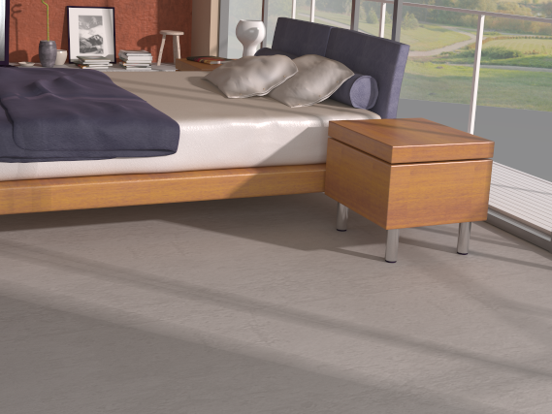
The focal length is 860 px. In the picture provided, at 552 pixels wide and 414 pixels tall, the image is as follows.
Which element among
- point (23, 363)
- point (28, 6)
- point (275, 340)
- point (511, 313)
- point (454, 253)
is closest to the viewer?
point (23, 363)

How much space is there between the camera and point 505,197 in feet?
16.2

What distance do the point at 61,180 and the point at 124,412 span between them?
1.61 m

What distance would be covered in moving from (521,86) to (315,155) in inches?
817

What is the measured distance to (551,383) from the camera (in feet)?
9.54

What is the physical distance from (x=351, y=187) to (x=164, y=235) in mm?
943

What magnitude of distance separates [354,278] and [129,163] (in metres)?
1.19

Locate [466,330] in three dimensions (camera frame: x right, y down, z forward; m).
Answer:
(0.73, 0.47, 3.30)

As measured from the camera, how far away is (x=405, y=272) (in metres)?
3.88

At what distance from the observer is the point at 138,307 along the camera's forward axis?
11.1ft

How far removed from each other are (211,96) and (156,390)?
7.98ft

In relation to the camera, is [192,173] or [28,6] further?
[28,6]

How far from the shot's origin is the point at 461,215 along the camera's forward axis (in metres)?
4.04

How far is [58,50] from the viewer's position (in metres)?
8.21

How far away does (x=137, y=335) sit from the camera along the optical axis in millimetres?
3135

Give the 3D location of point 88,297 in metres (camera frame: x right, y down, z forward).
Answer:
(-0.74, 0.35, 3.46)

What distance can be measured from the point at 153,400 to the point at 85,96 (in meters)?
2.21

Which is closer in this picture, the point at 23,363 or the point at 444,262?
the point at 23,363

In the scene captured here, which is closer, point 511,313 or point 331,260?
point 511,313

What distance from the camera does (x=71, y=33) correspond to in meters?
8.29

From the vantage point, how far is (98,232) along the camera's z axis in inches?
167

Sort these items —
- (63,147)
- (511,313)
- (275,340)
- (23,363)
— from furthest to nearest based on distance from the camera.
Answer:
(63,147), (511,313), (275,340), (23,363)

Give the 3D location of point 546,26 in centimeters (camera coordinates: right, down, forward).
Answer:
(748, -498, 2324)
